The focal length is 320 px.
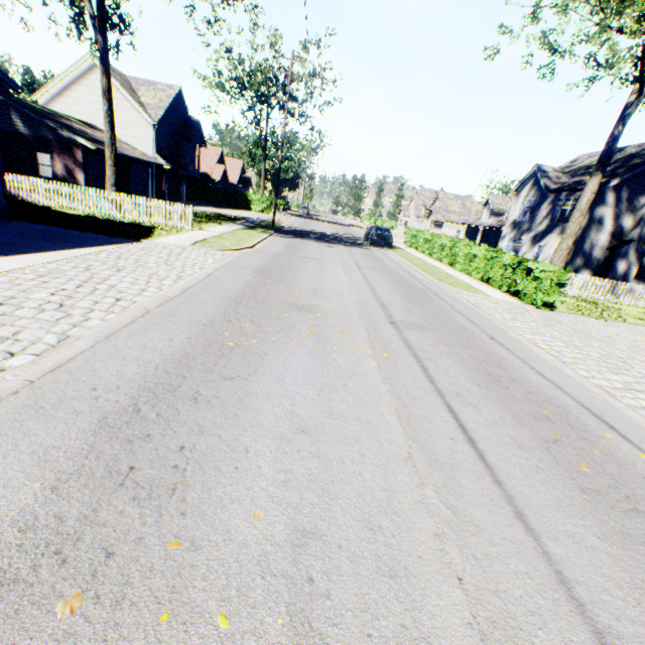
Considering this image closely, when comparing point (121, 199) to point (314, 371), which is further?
point (121, 199)

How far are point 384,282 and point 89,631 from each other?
484 inches

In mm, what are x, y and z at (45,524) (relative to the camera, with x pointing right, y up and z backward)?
(-2005, -1465, -2338)

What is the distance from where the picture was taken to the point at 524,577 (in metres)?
2.58

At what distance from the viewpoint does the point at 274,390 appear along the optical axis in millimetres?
4453

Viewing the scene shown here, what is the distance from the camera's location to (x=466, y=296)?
13.2m

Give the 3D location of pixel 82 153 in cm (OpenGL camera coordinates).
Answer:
(-1639, 1151, -2198)

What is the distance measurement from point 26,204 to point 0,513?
789 inches

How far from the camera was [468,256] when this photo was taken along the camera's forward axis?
19.2 m

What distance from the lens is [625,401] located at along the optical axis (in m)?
6.10

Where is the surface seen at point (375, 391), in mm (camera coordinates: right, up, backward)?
(806, -1052, -4914)

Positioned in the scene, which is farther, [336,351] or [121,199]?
[121,199]

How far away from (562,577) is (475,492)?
2.85ft

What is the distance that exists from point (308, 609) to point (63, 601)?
1503mm

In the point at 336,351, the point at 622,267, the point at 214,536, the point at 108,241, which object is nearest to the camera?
the point at 214,536

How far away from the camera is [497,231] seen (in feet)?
122

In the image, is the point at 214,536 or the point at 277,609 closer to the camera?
the point at 277,609

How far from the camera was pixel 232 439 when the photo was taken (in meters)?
3.44

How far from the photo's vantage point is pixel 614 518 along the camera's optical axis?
3.34m

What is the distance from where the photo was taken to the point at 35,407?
3.39 meters

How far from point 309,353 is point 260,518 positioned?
329 cm

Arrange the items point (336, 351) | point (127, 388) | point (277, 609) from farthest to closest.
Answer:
point (336, 351)
point (127, 388)
point (277, 609)

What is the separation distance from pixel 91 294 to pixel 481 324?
9884mm
